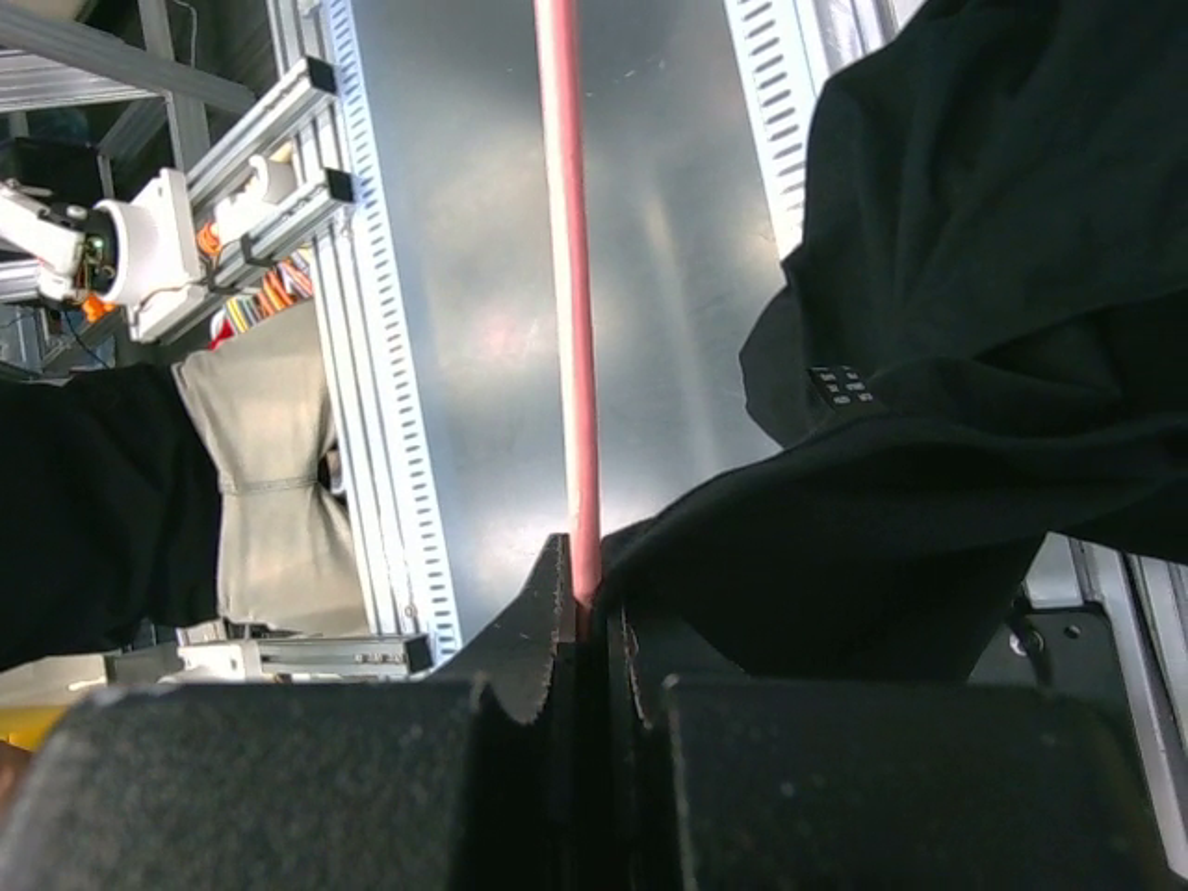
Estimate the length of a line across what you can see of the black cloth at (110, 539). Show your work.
Actual size ~ 35.8 cm
Edges: (110, 372), (110, 646)
Size in pixels = 646 - 372 = 274 px
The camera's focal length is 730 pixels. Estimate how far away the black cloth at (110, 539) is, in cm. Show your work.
Depth = focal length * actual size / size in pixels = 730 * 35.8 / 274 = 95.4 cm
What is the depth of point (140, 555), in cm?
89.6
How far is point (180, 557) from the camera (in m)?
0.931
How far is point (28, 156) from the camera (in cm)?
231.1
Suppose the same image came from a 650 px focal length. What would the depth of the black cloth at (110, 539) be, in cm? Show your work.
Depth = focal length * actual size / size in pixels = 650 * 35.8 / 274 = 84.9 cm
